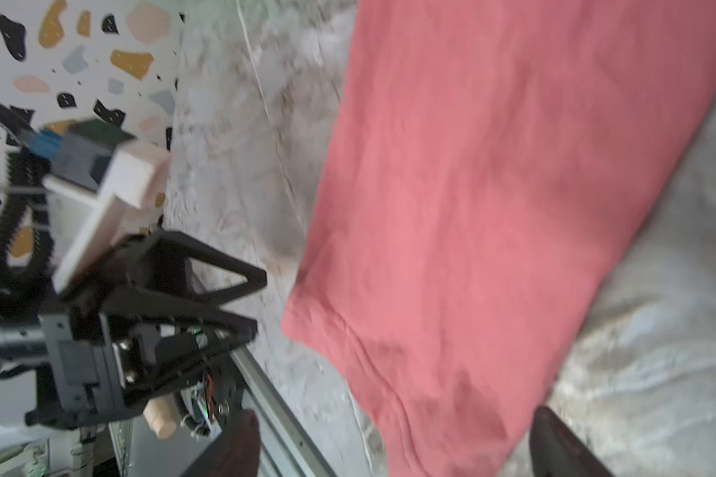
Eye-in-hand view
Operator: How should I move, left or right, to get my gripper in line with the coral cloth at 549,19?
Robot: right
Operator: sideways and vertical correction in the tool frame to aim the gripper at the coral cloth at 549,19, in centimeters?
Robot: right by 7.4 centimeters, then up by 8.8 centimeters
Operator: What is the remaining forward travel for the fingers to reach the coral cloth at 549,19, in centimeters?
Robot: 12.7 centimeters
